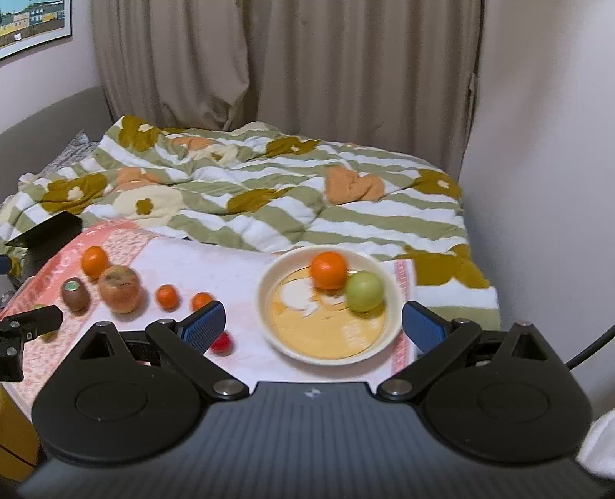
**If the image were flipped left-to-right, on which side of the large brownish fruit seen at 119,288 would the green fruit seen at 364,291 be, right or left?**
Left.

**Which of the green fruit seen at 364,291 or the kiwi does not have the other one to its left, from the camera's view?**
The kiwi.

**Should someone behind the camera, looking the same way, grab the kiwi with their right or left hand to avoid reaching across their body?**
Left.

